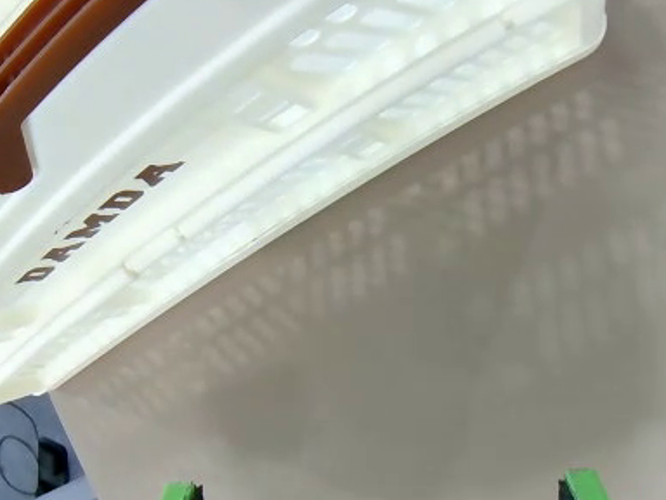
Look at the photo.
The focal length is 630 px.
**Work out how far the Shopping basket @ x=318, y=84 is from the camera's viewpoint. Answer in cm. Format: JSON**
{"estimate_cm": 17.6}

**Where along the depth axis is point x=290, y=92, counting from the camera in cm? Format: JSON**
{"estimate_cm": 17.2}

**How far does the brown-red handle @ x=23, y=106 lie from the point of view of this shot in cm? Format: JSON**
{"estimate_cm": 10.4}

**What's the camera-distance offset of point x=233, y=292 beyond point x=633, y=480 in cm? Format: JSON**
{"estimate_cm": 7.2}

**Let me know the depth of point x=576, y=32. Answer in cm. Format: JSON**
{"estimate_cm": 22.0}

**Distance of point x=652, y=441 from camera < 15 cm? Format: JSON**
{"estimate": false}

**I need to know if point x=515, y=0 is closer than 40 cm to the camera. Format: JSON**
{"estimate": true}

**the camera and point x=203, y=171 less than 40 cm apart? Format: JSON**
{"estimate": true}

